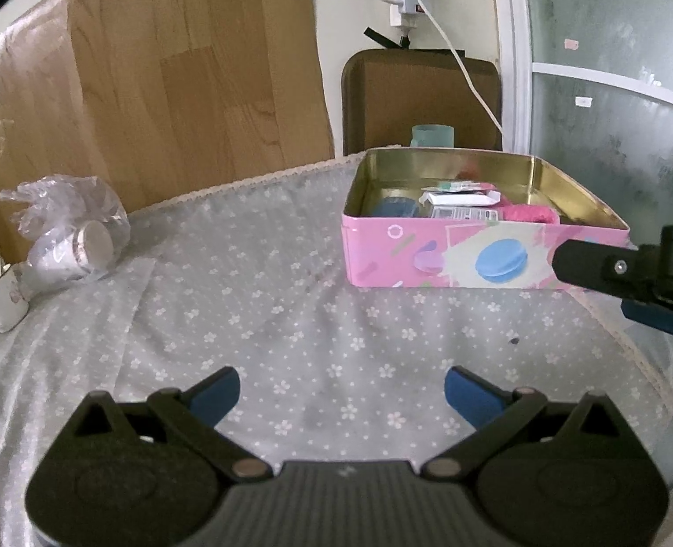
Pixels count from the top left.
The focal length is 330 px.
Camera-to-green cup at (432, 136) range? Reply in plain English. Somewhere near 53.9 cm.
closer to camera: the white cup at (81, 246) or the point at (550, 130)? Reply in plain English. I'd say the white cup at (81, 246).
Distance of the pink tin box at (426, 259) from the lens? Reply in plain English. 28.0 cm.
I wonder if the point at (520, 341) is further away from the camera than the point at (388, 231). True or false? false
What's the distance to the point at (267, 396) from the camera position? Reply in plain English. Its depth is about 21.1 cm.
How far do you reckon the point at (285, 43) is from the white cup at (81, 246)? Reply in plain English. 45.7 cm
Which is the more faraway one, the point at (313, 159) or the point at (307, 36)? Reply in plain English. It would be the point at (313, 159).
